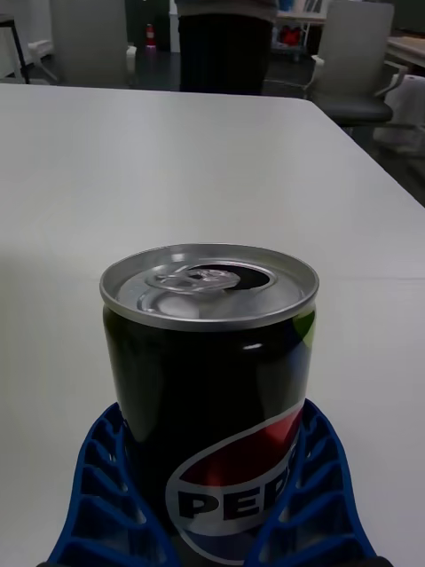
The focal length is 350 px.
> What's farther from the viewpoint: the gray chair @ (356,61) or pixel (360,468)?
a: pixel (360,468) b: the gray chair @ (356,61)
b
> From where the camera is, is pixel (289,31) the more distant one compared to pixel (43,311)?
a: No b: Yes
b
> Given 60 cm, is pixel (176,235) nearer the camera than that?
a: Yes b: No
a
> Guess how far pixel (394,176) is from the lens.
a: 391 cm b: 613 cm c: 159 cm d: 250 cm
d
